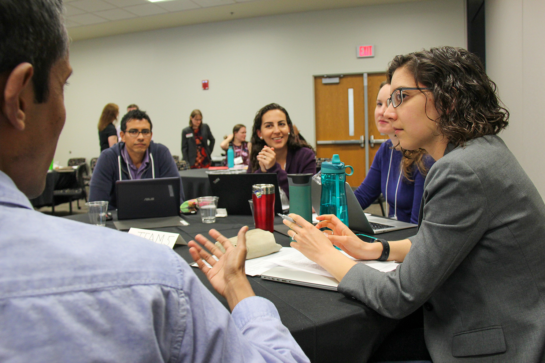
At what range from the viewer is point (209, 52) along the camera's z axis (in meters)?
7.14

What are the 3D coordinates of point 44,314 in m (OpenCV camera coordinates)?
(-0.21, 0.12, 0.33)

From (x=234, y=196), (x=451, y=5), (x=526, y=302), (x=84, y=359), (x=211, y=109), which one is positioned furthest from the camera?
(x=211, y=109)

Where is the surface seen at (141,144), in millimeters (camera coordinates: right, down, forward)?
(-956, -269, 2631)

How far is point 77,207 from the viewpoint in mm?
6293

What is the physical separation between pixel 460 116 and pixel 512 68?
370 centimetres

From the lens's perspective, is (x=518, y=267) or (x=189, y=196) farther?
(x=189, y=196)

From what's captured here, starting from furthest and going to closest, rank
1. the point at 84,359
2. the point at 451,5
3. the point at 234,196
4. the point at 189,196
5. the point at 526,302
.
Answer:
1. the point at 451,5
2. the point at 189,196
3. the point at 234,196
4. the point at 526,302
5. the point at 84,359

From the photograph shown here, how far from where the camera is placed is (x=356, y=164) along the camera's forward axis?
22.1 ft

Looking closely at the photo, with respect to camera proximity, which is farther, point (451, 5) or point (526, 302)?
point (451, 5)

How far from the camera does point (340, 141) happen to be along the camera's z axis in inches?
264

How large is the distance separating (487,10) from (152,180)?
5524 mm

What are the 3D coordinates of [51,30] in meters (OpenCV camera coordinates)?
(-0.27, -0.18, 0.44)

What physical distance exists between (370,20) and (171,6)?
11.2 ft

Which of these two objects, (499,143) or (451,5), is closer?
(499,143)

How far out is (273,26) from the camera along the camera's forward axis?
22.1 ft

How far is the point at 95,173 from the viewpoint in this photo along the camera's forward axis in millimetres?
2328

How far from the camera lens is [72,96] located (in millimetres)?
8266

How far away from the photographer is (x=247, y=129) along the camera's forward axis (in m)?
7.20

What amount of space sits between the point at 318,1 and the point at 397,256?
5.85 meters

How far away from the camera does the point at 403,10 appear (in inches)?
244

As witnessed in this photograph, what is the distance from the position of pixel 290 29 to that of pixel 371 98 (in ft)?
6.47

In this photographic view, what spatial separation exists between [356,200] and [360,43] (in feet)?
18.8
